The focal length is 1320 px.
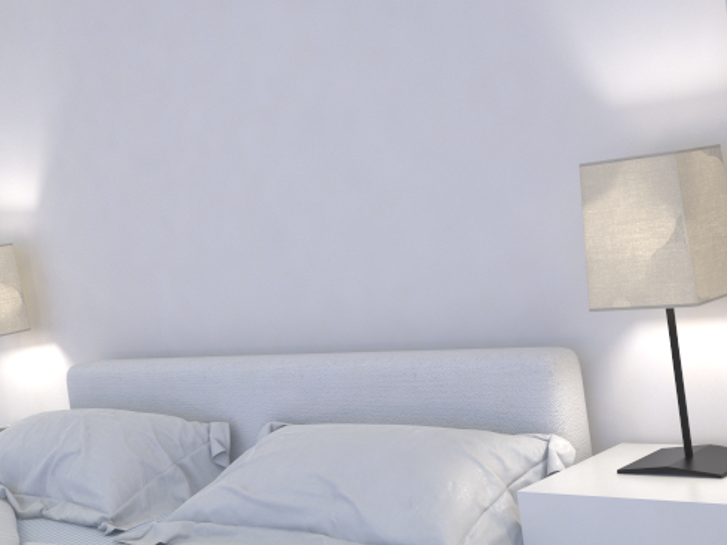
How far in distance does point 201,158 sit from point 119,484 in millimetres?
914

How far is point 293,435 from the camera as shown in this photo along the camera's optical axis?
2.85m

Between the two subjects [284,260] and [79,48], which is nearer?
[284,260]

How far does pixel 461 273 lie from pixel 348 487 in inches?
24.5

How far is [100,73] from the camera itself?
3670 millimetres

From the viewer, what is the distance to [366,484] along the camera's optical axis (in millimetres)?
2596

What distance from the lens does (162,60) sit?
138 inches

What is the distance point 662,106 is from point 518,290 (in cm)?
51

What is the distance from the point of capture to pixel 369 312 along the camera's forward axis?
3181 millimetres

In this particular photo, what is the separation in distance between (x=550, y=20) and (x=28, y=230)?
1890 millimetres

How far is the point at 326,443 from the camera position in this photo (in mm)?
2740

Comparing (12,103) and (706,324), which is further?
(12,103)

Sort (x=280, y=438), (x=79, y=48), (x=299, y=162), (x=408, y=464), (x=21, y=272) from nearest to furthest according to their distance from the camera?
(x=408, y=464)
(x=280, y=438)
(x=299, y=162)
(x=79, y=48)
(x=21, y=272)

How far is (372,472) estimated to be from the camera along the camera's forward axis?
261 cm

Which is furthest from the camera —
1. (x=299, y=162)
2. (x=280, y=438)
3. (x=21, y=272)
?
(x=21, y=272)

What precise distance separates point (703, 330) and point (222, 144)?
1342 millimetres

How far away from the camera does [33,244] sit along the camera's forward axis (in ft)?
13.0

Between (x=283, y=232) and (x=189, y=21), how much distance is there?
62cm

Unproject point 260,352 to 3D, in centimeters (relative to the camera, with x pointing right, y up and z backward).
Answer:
(-27, -21, -342)

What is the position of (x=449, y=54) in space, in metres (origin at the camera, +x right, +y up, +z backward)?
(0.19, 0.48, -2.94)

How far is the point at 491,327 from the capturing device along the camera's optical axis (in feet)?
9.75

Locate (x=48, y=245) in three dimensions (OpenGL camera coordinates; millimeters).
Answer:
(-954, 81, -3920)

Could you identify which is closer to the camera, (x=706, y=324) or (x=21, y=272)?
(x=706, y=324)
